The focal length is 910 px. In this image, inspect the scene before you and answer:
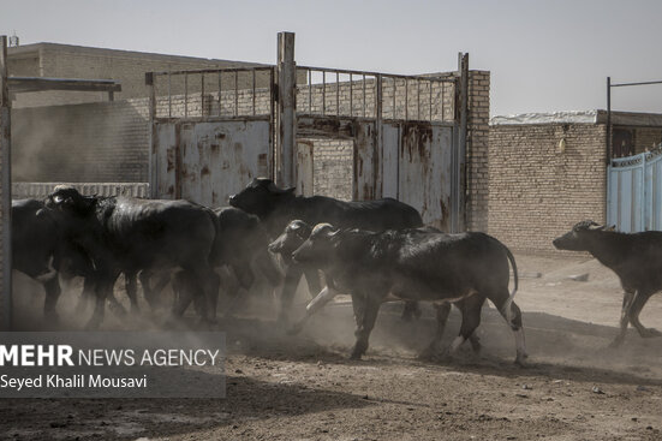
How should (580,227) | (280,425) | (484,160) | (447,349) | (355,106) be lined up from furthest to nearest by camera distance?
(355,106) → (484,160) → (580,227) → (447,349) → (280,425)

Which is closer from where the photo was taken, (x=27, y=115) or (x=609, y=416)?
(x=609, y=416)

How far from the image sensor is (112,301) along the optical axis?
1102cm

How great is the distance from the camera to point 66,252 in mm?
10956

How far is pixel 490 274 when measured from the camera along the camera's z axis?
8703 mm

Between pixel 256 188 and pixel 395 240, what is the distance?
278 cm

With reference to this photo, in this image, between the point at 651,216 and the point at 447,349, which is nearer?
the point at 447,349

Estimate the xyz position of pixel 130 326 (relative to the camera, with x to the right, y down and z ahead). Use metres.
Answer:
(-2.32, 1.22, 10.50)

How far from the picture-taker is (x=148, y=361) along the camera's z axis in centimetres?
840

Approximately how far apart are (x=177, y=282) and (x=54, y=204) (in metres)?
1.73

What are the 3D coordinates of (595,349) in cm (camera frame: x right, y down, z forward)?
(288, 140, 989)

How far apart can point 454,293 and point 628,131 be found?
1461 cm

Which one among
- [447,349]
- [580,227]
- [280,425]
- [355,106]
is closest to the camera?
[280,425]

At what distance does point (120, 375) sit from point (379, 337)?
3497 millimetres

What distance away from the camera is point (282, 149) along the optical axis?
12.5 meters

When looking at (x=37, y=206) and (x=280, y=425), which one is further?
(x=37, y=206)

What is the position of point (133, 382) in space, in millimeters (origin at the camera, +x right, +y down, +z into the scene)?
(-1626, 1338, 7503)

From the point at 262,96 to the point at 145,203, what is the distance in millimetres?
9369

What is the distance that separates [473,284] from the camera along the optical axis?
8750 mm

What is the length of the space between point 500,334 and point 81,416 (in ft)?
18.5

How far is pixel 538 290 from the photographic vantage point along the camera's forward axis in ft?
53.2

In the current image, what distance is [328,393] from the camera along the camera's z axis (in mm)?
7264

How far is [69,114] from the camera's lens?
23.1 meters
